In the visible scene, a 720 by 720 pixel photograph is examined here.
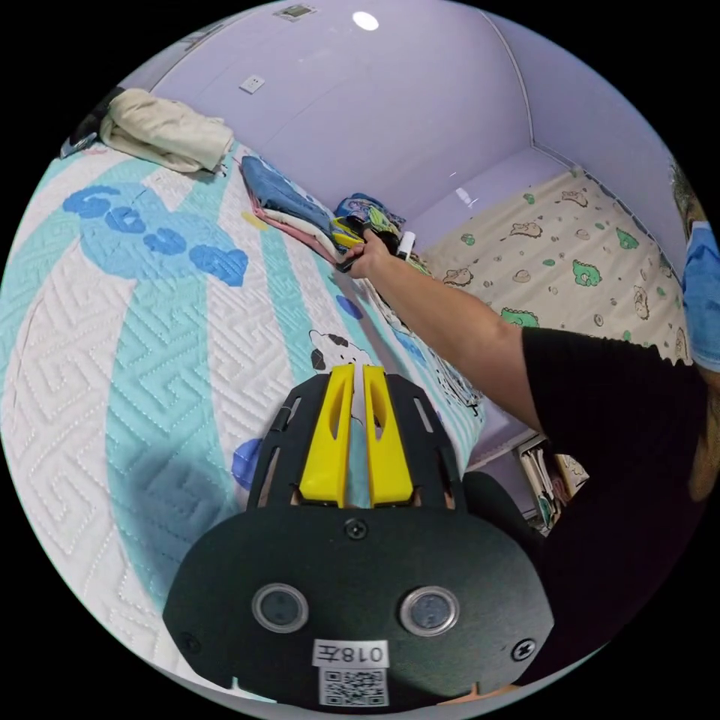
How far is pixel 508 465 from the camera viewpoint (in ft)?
3.93

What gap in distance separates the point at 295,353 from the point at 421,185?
95.45 inches

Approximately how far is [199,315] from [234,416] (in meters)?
0.11

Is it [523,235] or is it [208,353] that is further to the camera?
[523,235]

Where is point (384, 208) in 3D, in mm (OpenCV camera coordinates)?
(212, -1556, 1720)

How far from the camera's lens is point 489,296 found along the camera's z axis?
1.44m

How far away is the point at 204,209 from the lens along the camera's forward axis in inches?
9.46

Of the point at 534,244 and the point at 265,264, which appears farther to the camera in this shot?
the point at 534,244

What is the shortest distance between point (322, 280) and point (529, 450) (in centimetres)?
141.5

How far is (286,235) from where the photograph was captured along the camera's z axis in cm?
47.3

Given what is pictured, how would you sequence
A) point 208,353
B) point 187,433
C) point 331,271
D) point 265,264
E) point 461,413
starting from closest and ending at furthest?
point 187,433
point 208,353
point 265,264
point 331,271
point 461,413

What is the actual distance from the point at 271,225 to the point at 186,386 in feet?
1.60

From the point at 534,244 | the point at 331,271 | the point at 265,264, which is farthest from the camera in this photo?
the point at 534,244

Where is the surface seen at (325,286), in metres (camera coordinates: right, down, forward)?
(-0.092, -0.195, 0.487)

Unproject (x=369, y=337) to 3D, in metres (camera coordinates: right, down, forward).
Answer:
(0.017, -0.074, 0.524)

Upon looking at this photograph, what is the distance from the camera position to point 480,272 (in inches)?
59.27

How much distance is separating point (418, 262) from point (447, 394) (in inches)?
40.04

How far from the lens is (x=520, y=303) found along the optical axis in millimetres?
1314

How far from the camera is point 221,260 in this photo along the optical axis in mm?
228

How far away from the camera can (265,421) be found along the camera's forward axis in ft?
0.54

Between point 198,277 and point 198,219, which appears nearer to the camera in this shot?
point 198,277

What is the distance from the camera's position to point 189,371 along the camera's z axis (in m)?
0.13

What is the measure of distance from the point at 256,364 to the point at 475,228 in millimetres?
2205
